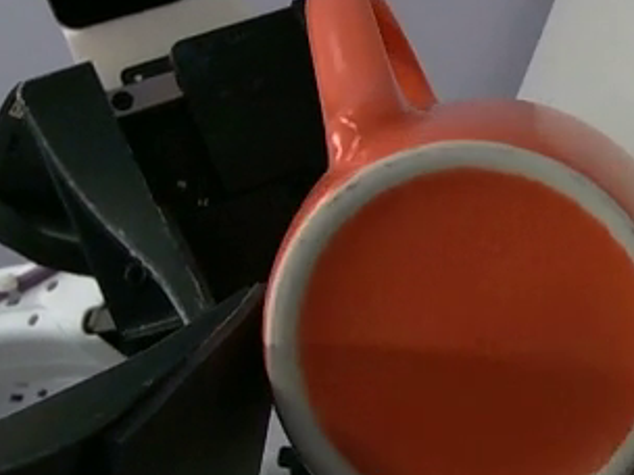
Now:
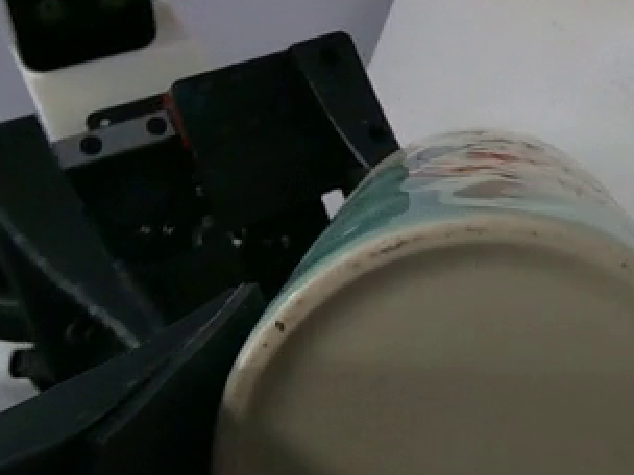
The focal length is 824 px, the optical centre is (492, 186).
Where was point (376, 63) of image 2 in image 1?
[537, 60]
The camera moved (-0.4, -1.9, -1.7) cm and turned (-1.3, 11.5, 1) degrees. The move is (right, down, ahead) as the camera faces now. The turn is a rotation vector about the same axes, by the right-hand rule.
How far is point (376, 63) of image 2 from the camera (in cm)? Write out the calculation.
Match in image 1: (537, 60)
Lens distortion: small
With the camera's turn undone = (537, 60) rotated by (1.3, -11.5, -1) degrees = (368, 40)
Disparity in y = 40 - 63 = -23 px
Pixels from centre = 40 - 186 = -146 px
Depth = (focal length * move down - pixels from centre * move ahead) / disparity = (824 * (-1.9) - (-146) * (-1.7)) / (-23) = (-1565.6 - 248.2) / (-23) = -1813.8 / (-23) = 78.9 cm
